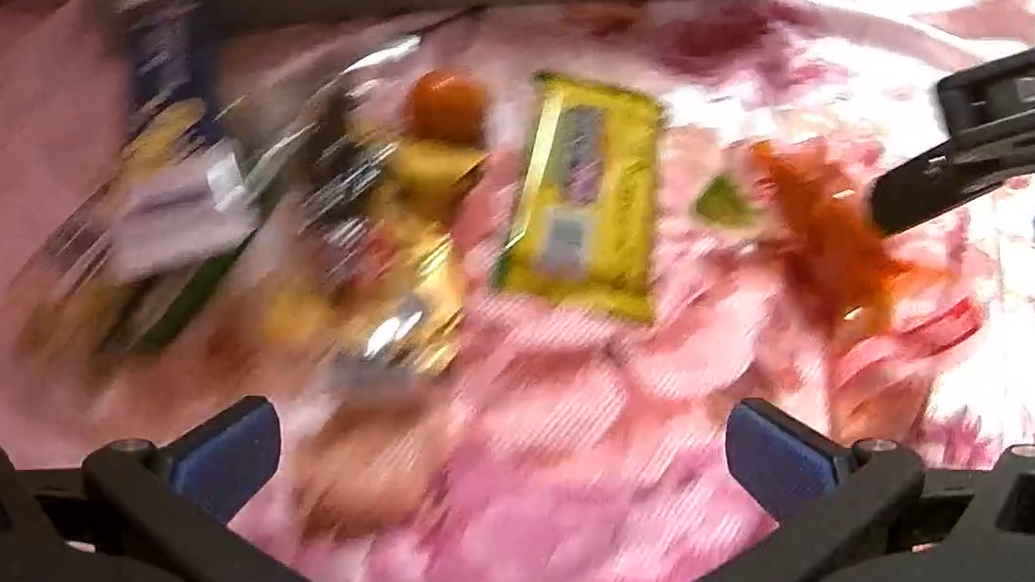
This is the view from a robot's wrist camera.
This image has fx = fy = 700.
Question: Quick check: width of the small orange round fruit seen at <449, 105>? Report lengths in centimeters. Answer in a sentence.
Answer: The real-world width of the small orange round fruit seen at <449, 105> is close to 3.2cm.

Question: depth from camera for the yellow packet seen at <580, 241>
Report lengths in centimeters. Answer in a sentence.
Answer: Looking through the camera, the yellow packet seen at <580, 241> is about 25.4cm away.

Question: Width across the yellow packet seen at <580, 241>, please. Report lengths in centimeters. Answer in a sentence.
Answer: To grasp the yellow packet seen at <580, 241>, the gripper must open about 5.2cm.

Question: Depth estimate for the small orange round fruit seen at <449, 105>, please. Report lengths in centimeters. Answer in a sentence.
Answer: The distance from the camera to the small orange round fruit seen at <449, 105> is 27.6cm.

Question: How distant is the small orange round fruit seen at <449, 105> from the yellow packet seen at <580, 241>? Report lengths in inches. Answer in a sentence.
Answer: distance from the yellow packet seen at <580, 241> to the small orange round fruit seen at <449, 105> is roughly 3.0in

